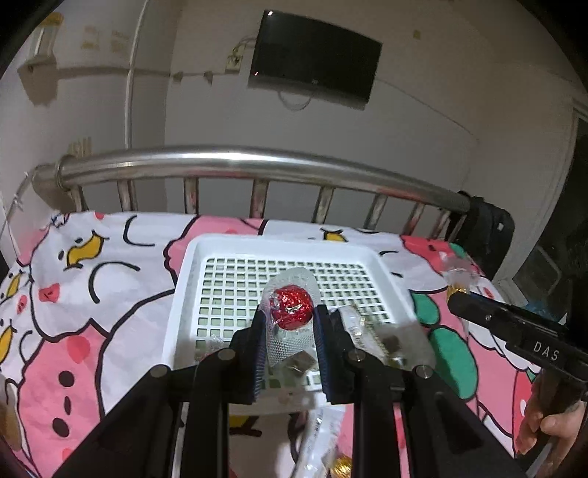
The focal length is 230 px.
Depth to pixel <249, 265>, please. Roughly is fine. 34 cm
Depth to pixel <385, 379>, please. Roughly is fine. 6 cm
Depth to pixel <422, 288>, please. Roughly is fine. 39 cm
